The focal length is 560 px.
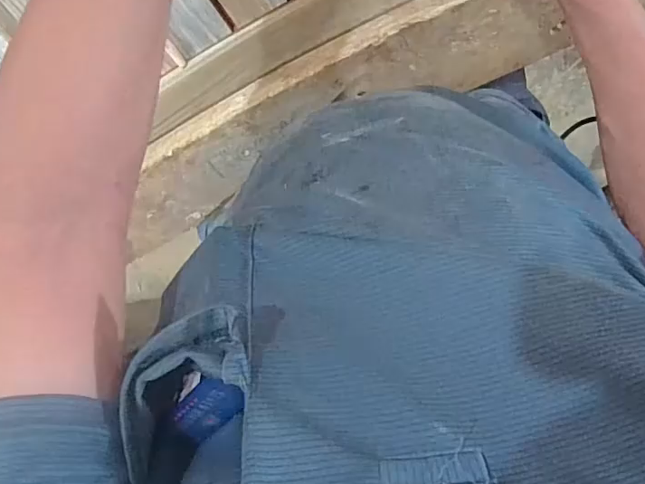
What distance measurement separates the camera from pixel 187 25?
1.360 ft

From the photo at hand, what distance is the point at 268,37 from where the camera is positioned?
0.42m

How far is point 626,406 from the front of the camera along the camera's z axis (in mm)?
165

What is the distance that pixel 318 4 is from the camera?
1.341 feet

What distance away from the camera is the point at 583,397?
0.17m

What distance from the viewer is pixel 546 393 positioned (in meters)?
0.18

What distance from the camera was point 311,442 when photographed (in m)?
0.18

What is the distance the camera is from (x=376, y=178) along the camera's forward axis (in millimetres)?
266
